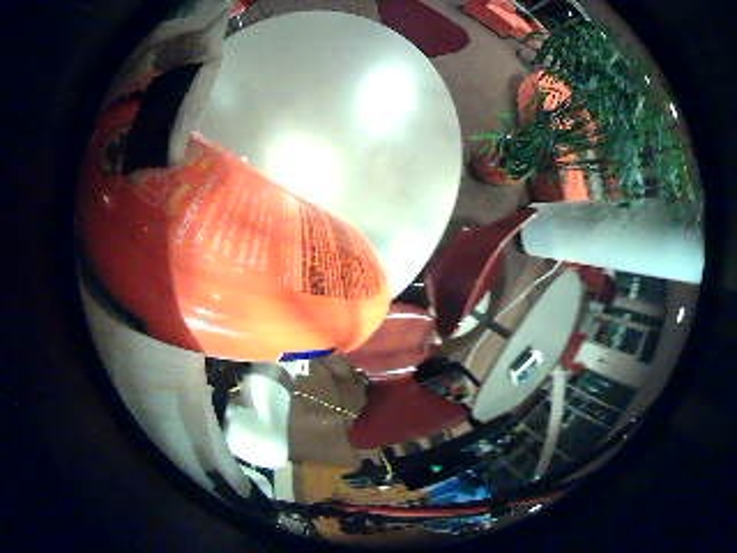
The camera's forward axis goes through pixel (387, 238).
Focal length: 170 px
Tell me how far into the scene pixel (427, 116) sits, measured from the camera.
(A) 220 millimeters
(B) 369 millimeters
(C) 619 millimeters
(B) 369 millimeters
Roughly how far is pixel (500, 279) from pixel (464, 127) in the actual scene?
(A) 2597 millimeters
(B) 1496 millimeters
(B) 1496 millimeters
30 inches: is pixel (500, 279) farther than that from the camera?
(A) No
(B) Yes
(B) Yes
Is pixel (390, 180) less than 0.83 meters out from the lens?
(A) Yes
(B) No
(A) Yes
